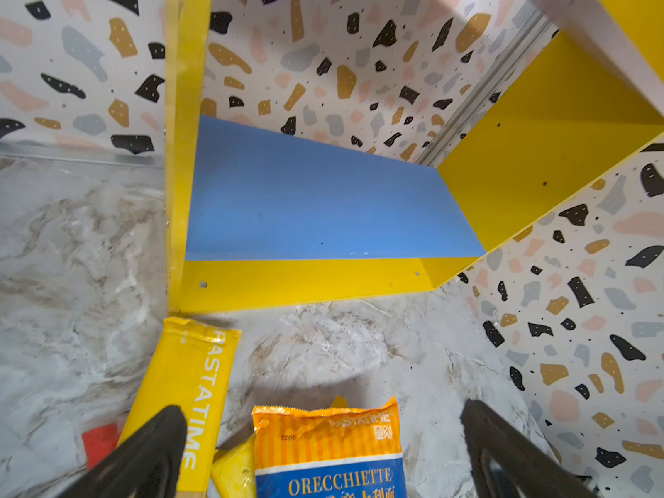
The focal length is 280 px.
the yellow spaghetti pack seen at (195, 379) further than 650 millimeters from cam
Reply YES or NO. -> NO.
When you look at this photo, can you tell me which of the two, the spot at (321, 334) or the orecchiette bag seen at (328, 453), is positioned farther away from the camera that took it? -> The spot at (321, 334).
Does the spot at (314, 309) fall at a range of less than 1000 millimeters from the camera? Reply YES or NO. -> YES.
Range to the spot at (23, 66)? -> 344 millimeters.
